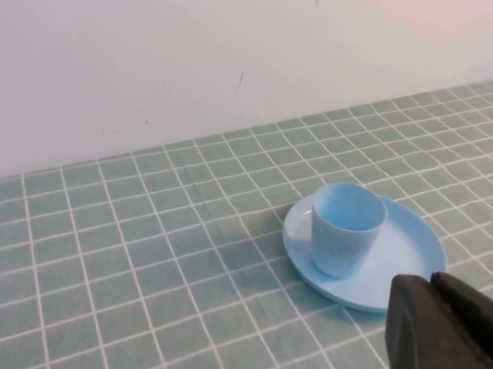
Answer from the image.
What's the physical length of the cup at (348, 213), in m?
0.098 meters
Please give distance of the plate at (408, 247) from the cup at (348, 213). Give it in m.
0.092 meters
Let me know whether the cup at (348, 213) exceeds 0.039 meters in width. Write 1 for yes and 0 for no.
1
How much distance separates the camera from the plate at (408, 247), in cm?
54.1 centimeters
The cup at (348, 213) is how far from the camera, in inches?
20.0 inches
